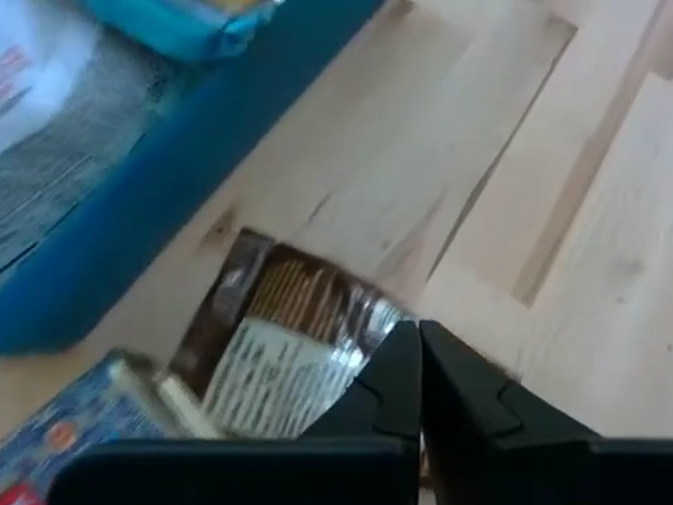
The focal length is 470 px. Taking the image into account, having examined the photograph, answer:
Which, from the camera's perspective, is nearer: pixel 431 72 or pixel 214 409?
pixel 214 409

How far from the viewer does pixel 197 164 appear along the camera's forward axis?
17.1 cm

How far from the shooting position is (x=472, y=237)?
0.201 meters

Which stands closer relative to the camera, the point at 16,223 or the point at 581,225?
the point at 16,223

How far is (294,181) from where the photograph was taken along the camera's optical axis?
20.5cm

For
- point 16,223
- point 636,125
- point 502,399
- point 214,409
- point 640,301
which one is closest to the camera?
point 502,399

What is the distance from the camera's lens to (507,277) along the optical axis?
0.196m

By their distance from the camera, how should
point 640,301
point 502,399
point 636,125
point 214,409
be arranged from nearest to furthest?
point 502,399 → point 214,409 → point 640,301 → point 636,125

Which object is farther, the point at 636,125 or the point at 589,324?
the point at 636,125

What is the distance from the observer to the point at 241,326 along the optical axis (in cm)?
18.2

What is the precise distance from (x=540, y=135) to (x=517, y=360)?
11.0 centimetres

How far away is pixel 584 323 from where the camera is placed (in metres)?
0.192

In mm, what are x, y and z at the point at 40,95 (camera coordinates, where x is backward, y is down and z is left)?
(-124, -40, 74)

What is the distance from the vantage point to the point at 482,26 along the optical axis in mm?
237

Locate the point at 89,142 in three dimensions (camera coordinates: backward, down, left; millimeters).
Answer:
(-136, -31, 69)

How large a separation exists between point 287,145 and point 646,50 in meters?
0.202

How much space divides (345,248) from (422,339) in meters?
0.107

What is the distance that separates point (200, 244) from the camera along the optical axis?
0.638 ft

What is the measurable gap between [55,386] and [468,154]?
19.3 centimetres

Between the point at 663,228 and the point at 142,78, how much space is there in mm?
225

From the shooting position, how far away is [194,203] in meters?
0.190

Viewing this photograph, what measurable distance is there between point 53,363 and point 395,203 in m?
0.146

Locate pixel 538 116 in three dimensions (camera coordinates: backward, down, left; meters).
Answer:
(-0.222, -0.067, -0.100)
